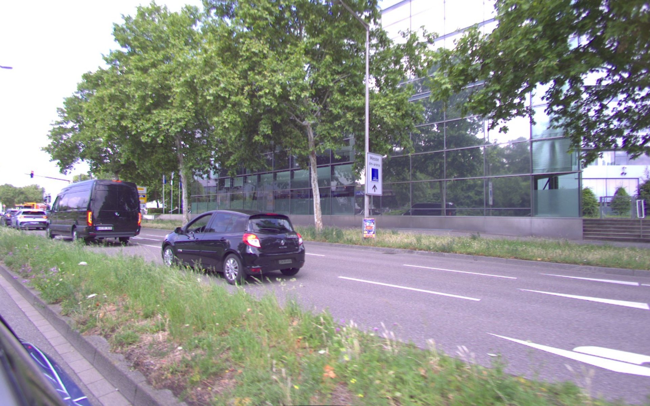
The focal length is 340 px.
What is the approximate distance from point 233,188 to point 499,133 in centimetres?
3558

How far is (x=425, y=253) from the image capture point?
12.7 m

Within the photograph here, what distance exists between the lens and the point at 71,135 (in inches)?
1359

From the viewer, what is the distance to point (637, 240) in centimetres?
1655

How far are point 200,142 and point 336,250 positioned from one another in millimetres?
21817

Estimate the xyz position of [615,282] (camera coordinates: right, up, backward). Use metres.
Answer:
(6.87, -1.82, -7.85)

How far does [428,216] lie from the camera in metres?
23.8

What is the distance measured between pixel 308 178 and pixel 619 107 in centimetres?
3024

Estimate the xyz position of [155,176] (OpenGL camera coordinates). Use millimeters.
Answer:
(-19935, 3014, -41053)

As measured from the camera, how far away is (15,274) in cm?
687

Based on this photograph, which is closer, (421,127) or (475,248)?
(475,248)

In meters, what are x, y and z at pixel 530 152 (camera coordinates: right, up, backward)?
(12.32, 2.81, -19.76)

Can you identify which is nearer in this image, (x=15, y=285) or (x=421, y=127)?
(x=15, y=285)

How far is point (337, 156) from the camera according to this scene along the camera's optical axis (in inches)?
690

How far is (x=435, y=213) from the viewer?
77.1 ft

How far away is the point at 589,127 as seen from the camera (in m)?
18.3

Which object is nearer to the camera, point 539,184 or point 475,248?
point 475,248

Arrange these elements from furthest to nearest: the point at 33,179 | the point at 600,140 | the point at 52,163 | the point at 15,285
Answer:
the point at 33,179 > the point at 52,163 > the point at 600,140 > the point at 15,285

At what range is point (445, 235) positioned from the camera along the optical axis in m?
20.0

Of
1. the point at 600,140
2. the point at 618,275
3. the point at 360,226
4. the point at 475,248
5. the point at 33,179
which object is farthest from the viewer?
the point at 33,179

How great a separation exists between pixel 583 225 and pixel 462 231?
6358mm

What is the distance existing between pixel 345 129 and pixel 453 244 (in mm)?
6986

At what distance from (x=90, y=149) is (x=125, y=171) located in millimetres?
3849
